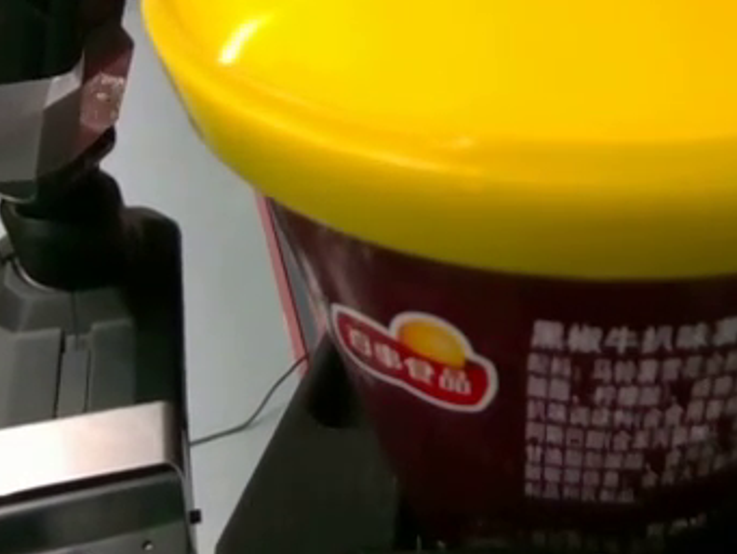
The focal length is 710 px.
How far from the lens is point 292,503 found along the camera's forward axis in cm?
7.8

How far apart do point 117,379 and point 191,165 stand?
1579 millimetres

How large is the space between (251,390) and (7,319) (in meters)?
0.97

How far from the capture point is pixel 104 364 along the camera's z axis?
56.0 cm

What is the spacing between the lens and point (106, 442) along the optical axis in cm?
51.5

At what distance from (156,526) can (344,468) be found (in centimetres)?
46.8

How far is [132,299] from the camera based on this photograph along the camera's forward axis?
60.0cm

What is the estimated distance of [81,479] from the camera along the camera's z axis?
0.50 metres

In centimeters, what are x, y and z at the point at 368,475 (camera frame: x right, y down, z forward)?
(0.0, 2.2, 7.9)

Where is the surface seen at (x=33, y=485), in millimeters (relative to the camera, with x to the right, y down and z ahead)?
(-211, 133, 495)

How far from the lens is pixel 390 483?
0.08 m

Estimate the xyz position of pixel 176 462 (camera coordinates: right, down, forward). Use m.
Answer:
(-0.127, 0.125, 0.509)

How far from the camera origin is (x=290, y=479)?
0.263 ft

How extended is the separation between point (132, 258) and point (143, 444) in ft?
0.56

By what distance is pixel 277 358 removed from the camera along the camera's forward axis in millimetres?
1583

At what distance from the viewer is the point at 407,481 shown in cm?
7.4
